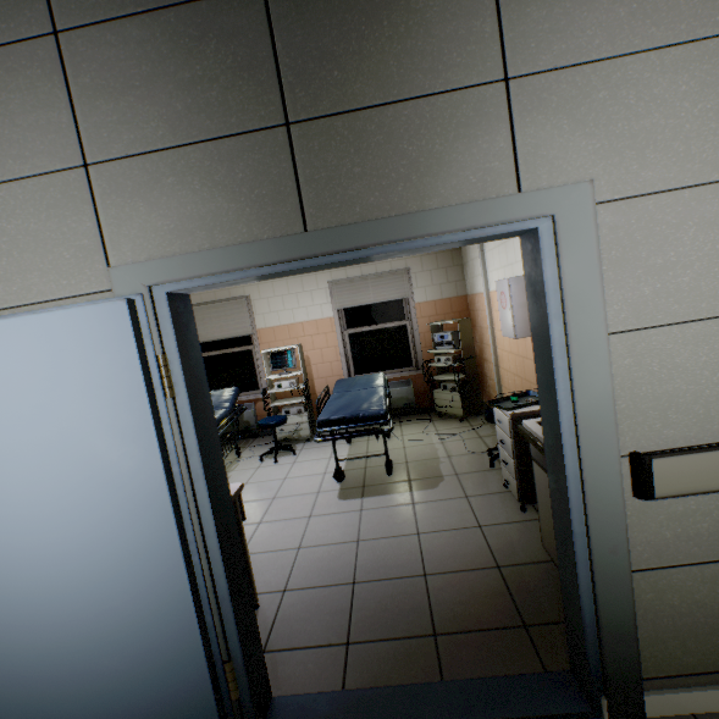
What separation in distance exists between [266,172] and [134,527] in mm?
1500

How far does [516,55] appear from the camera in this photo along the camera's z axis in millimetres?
1383

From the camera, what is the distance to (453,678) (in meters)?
1.97

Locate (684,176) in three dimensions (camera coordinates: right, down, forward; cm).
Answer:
(118, -66, 140)

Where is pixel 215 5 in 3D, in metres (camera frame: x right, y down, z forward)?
(-0.53, -1.31, 1.42)

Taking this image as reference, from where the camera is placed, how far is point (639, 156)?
1.40 meters

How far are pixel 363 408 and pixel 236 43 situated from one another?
11.0ft

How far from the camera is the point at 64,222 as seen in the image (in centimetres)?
155

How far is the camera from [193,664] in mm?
1658

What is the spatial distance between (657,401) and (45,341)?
7.73 feet

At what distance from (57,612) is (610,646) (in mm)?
2270

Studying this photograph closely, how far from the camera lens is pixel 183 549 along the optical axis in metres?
1.61

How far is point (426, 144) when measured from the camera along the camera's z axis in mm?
1440

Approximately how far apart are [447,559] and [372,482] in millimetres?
1538

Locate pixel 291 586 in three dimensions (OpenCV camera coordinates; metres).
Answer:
(-0.49, 1.63, 2.84)

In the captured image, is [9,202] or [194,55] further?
[9,202]

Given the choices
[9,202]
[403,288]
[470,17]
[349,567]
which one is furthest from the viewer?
[403,288]

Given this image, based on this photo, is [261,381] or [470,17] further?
[261,381]

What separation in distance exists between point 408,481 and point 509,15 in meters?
3.79

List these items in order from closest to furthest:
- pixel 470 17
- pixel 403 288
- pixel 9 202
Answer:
1. pixel 470 17
2. pixel 9 202
3. pixel 403 288

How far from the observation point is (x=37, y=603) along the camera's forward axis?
161cm

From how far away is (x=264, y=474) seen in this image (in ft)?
16.7

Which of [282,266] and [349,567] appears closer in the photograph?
[282,266]
